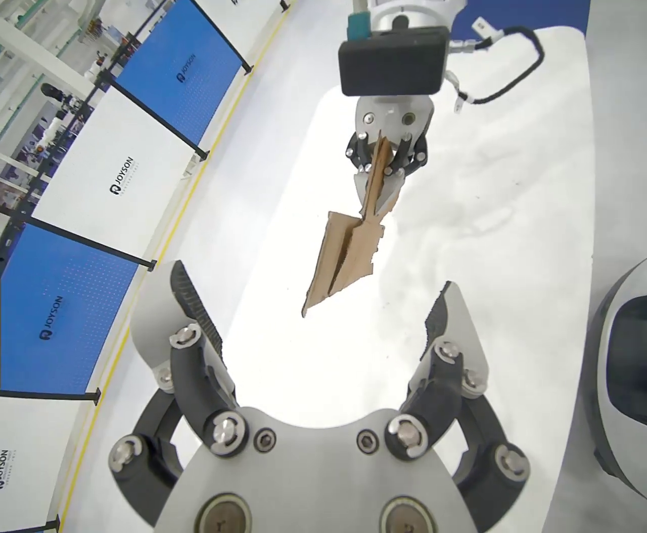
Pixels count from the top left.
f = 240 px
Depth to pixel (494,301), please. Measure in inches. 12.5 inches
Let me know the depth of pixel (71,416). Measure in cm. 216.3 centimetres
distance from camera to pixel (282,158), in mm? 1998 millimetres
